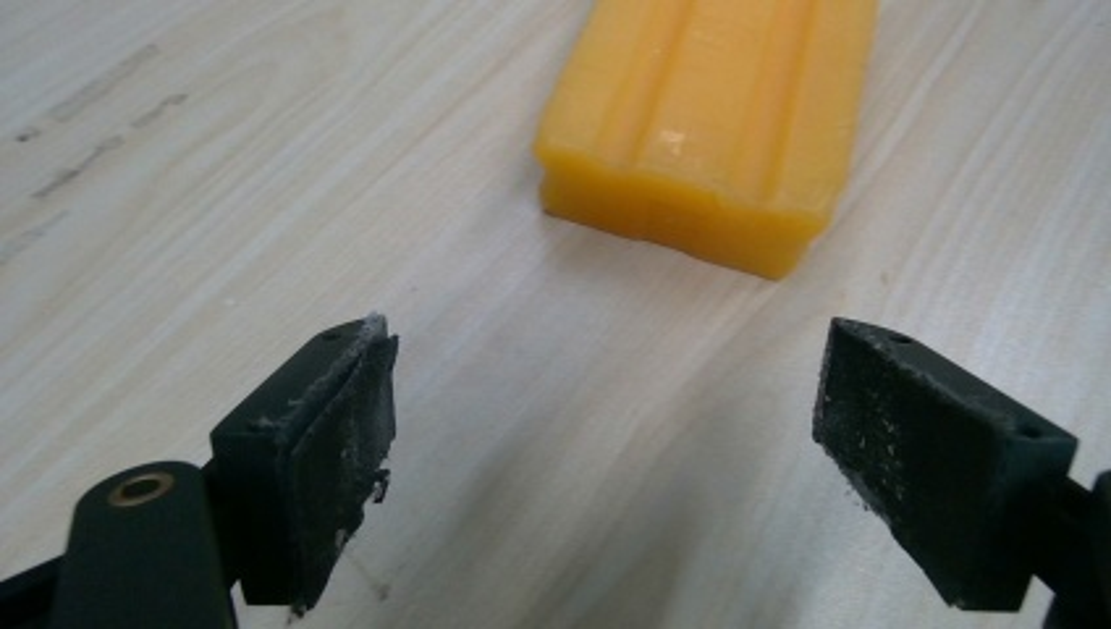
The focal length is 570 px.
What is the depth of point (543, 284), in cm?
15.2
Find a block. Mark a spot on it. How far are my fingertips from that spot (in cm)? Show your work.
Where the fingertips would meet: pixel (604, 352), depth ≈ 11.4 cm
Block: pixel (714, 111), depth ≈ 13.4 cm
Forward = object depth − fingertip depth = 13.4 − 11.4 = 2.0 cm
Right of the fingertips ≈ 2.8 cm
Down from the fingertips ≈ -5.6 cm
Distance = √(forward² + right² + down²) = √(2.0² + 2.8² + (-5.6)²) = 6.6 cm
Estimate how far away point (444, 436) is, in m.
0.14
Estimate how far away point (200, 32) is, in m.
0.19
